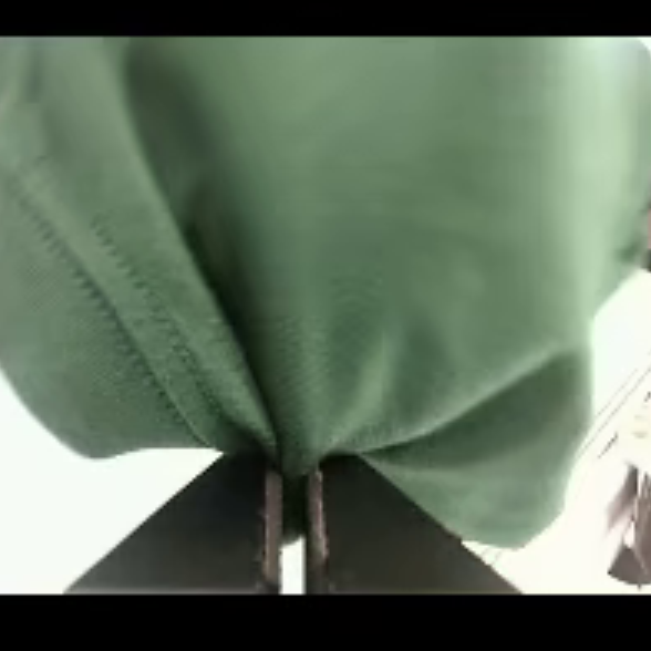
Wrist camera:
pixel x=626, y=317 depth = 52.7 cm.
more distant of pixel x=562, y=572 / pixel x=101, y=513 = Pixel x=562, y=572.
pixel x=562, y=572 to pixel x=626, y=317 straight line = 19.4 cm.
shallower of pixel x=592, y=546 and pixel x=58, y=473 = Pixel x=58, y=473.
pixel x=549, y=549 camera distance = 54.7 cm.
